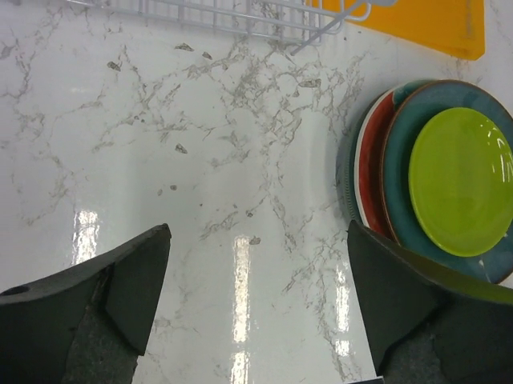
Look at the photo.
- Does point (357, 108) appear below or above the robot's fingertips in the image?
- Above.
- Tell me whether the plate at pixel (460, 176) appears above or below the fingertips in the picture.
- Above.
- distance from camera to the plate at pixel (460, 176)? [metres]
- ~0.324 m.
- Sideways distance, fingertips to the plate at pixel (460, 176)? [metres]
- Right: 0.210 m.
